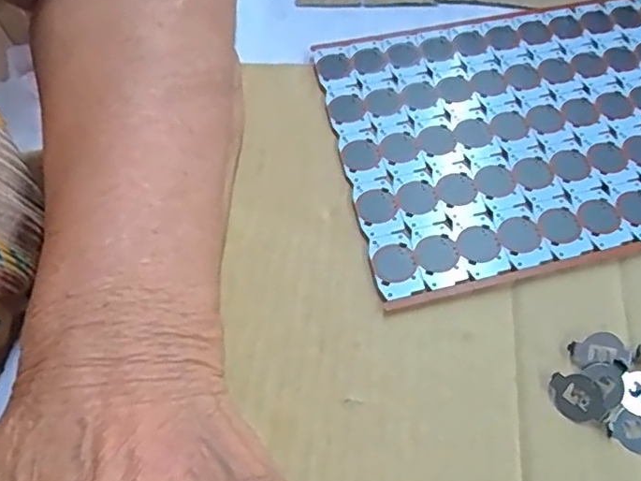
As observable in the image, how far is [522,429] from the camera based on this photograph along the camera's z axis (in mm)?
210

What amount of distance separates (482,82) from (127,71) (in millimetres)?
160

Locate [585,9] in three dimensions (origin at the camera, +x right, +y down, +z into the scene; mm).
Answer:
(144, -126, 319)

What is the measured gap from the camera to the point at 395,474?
206 millimetres

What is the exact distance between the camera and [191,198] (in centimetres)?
22.8

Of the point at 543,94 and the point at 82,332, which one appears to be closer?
the point at 82,332

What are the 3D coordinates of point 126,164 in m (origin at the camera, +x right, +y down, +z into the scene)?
(-0.065, -0.026, 0.221)

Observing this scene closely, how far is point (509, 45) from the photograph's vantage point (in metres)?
0.31

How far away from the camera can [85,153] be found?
8.93 inches

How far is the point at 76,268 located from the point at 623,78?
25.8cm

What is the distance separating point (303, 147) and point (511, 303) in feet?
0.39

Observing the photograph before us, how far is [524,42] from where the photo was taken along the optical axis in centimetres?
30.6

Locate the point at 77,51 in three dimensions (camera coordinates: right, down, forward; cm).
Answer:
(-9.1, -7.2, 25.1)

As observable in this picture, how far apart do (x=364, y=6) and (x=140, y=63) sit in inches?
5.90

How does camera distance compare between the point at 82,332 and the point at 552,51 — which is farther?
the point at 552,51

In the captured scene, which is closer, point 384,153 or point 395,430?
point 395,430

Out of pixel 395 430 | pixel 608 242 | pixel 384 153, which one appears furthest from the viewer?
pixel 384 153

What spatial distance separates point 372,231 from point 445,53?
113 millimetres

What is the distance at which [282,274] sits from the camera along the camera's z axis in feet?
0.83

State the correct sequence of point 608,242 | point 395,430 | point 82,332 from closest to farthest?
1. point 82,332
2. point 395,430
3. point 608,242

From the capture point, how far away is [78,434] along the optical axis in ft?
0.58

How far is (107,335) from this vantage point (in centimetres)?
19.2

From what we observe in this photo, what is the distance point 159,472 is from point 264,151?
0.16 metres
